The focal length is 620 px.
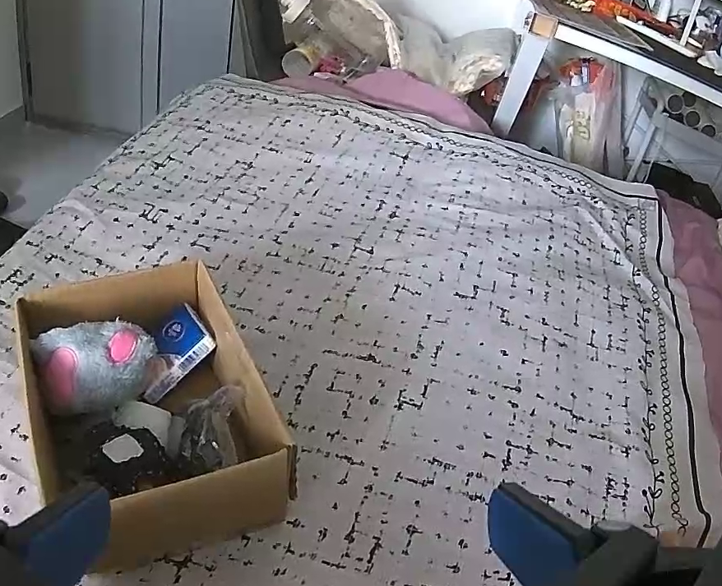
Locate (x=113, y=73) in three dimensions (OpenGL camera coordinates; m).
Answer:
(-0.683, 0.637, -1.561)

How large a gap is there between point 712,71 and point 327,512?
3.306ft

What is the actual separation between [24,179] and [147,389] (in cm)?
131.3

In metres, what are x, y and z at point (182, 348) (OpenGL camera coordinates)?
(-0.134, -0.041, -0.447)

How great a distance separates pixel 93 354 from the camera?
1.271ft

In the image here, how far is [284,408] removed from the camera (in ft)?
1.596

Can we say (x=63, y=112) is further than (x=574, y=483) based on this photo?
Yes

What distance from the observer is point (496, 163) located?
2.863 ft

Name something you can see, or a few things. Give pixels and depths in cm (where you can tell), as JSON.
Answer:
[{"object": "open cardboard box", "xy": [176, 522], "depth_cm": 33.7}, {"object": "white tag", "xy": [122, 453], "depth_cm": 36.8}, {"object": "checked blanket", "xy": [390, 306], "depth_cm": 59.1}, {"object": "clear bag", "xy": [214, 424]}, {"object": "blue carton", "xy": [185, 341], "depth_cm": 44.8}, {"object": "grey plush", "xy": [94, 362], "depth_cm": 38.7}]

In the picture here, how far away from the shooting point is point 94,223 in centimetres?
61.7

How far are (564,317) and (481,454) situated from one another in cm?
22.1

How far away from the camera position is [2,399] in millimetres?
433

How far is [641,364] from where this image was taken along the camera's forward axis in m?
0.599

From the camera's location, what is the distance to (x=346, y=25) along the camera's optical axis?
43.46 inches

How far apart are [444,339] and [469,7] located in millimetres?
996

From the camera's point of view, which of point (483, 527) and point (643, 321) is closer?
point (483, 527)

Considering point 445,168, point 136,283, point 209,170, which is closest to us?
point 136,283

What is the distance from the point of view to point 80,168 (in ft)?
5.032
